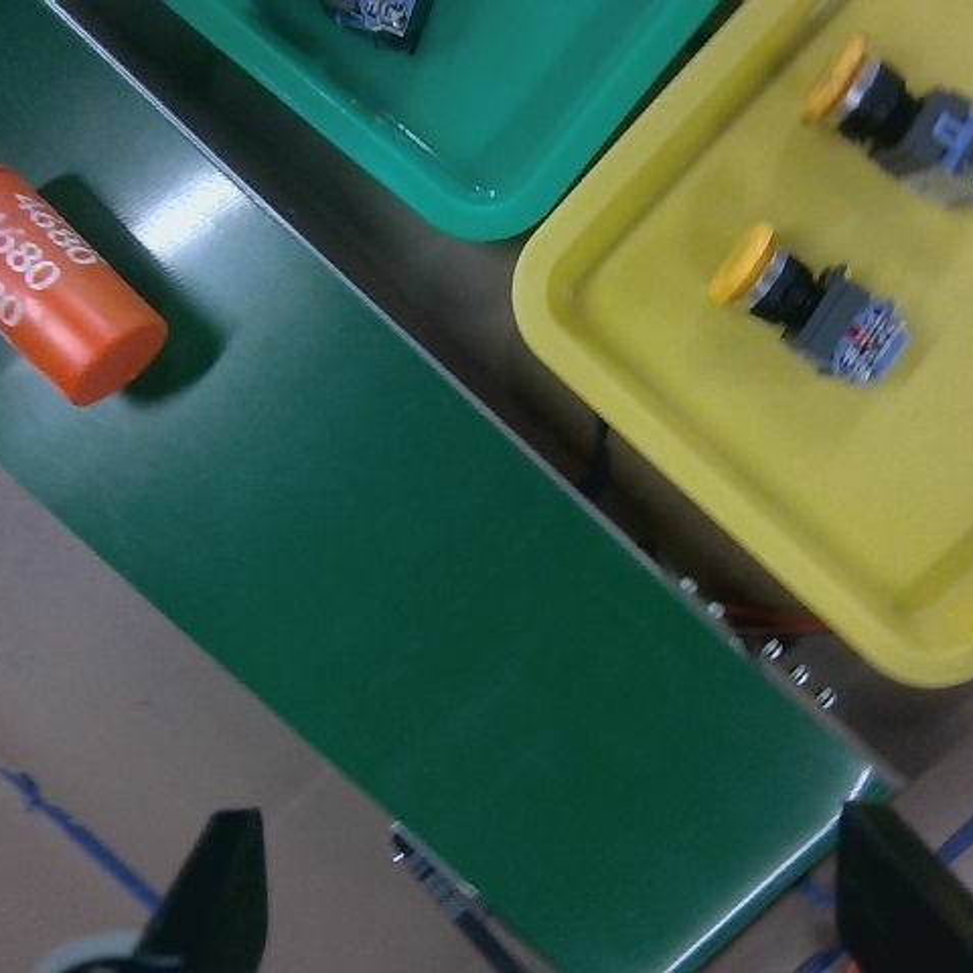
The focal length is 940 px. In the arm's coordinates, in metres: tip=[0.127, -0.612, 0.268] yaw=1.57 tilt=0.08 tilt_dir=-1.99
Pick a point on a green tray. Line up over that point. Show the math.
Green tray: at (479, 126)
Where the gripper would land: (546, 604)
Offset right in the picture ≈ -0.027 m
Offset up in the picture ≈ 0.199 m
Picture right, in the arm's axes = (cos(yaw), sin(yaw)) = (cos(1.57), sin(1.57)) = (0.001, 1.000)
Picture up, in the arm's axes = (-sin(yaw), cos(yaw)) = (-1.000, 0.001)
Move = offset right * picture right + offset up * picture up = -0.027 * (0.001, 1.000) + 0.199 * (-1.000, 0.001) = (-0.199, -0.027) m
Goal = tip + move = (0.127, -0.612) + (-0.199, -0.027) = (-0.072, -0.639) m
Length of the move = sqrt((-0.199)^2 + (-0.027)^2) = 0.201 m
Lined up before moving (within 0.02 m)? 0.201 >= 0.02, so no
